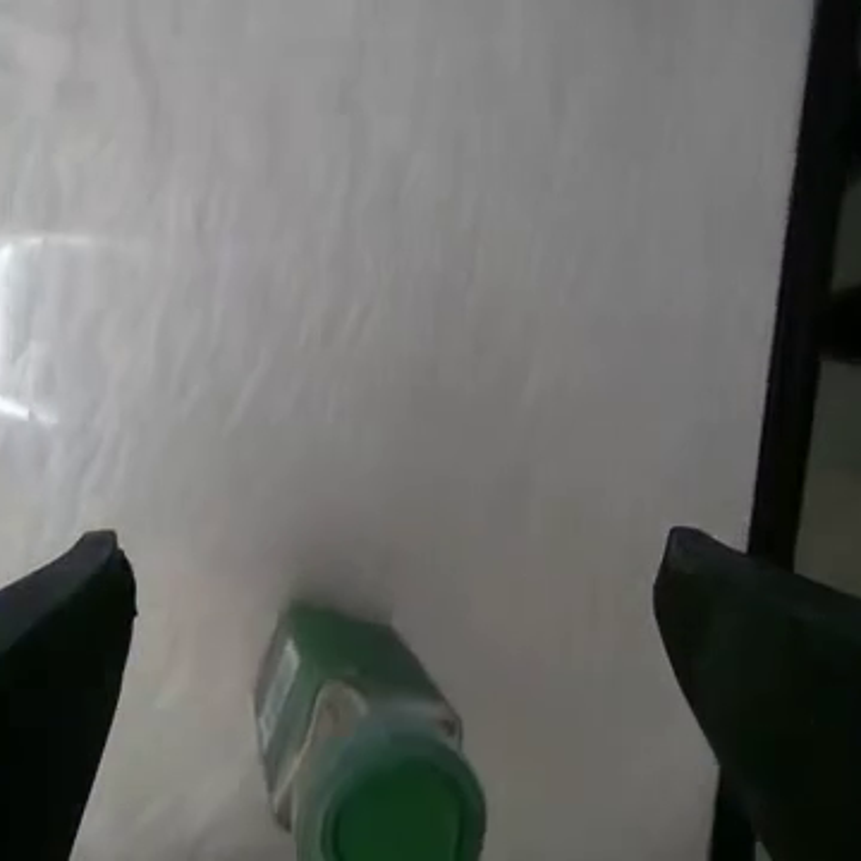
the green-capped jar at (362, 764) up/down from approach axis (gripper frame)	down by 84 millimetres
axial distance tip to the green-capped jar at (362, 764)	54 millimetres
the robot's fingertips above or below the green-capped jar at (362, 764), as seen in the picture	above
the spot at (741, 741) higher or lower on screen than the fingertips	lower
